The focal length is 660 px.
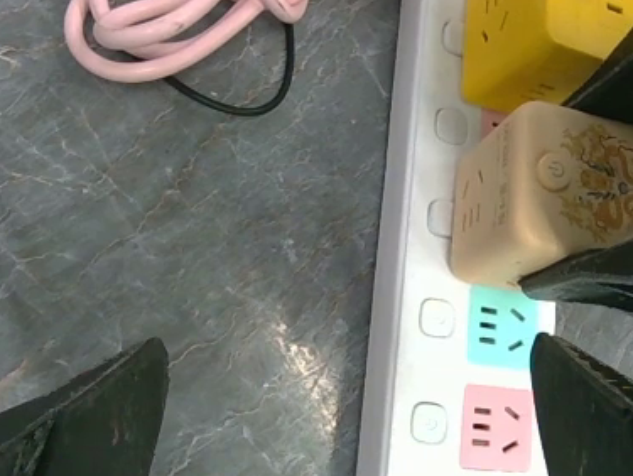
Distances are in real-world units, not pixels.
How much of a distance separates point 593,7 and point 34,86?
0.21 metres

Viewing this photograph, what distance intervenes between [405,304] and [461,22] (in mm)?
130

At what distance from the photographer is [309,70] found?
0.994 feet

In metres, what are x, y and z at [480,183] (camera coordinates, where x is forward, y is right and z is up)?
(0.250, 0.062, 0.021)

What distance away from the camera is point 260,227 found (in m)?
0.28

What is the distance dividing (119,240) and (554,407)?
18.7cm

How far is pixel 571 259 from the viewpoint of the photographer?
0.21m

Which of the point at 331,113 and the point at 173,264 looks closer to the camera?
the point at 173,264

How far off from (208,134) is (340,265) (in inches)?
3.09

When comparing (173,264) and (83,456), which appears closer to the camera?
(83,456)

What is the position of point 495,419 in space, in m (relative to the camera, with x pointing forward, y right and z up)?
(0.263, 0.073, -0.074)

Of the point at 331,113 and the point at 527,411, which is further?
the point at 331,113

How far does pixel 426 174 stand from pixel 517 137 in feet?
0.18

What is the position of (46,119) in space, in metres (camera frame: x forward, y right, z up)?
(0.263, -0.104, 0.046)

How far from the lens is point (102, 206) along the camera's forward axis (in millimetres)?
263

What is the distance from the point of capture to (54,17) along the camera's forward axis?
27.2 cm

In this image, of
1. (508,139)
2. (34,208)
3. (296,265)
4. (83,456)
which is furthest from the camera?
(296,265)

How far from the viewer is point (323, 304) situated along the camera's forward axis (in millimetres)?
283

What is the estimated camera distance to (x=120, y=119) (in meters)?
0.27

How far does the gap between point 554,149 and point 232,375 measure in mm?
150

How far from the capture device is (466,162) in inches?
10.53

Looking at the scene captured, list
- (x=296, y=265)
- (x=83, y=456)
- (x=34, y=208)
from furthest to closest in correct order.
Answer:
1. (x=296, y=265)
2. (x=34, y=208)
3. (x=83, y=456)

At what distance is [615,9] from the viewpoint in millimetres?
249
